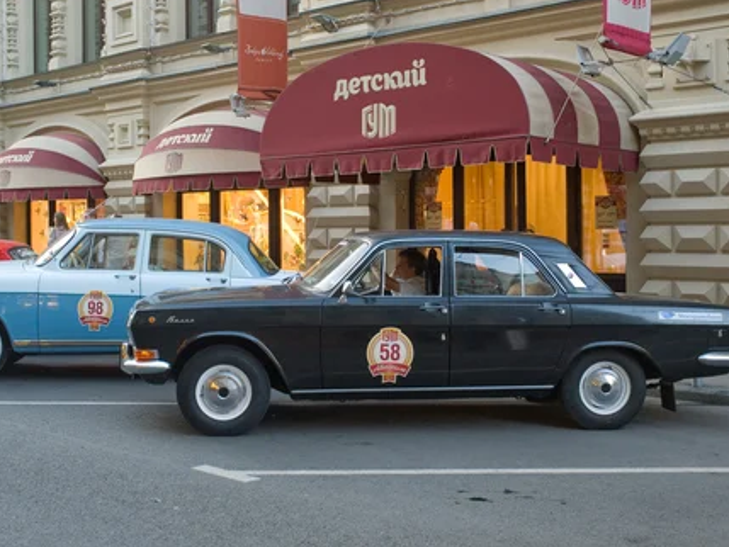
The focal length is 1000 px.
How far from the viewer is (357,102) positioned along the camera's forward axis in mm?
13225

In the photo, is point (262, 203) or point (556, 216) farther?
point (262, 203)

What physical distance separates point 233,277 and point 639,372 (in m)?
4.44

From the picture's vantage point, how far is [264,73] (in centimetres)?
1576

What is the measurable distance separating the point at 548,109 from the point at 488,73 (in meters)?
0.83

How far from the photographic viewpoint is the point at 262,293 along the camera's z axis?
802 centimetres

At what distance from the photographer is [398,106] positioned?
12.8 metres

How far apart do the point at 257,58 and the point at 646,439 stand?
32.3ft

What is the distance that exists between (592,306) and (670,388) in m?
1.14

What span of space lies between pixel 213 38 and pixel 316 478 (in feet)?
45.3

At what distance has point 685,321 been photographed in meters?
8.18

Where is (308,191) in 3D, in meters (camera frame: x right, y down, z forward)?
(-0.99, -1.45, 17.51)

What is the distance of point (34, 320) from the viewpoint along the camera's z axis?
10.2 meters

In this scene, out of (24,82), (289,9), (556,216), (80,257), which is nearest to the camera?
(80,257)

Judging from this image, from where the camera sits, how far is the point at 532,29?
1438cm

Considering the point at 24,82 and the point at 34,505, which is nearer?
the point at 34,505

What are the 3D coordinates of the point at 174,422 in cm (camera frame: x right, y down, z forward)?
(-158, 123, 828)

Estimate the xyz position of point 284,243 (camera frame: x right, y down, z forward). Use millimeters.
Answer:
(-1492, -556, 18626)

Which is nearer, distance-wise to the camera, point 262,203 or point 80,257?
point 80,257

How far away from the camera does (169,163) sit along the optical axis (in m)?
17.6

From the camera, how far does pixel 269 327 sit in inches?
302

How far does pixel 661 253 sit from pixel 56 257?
25.0ft

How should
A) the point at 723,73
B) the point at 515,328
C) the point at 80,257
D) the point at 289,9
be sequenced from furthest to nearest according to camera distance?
the point at 289,9
the point at 723,73
the point at 80,257
the point at 515,328
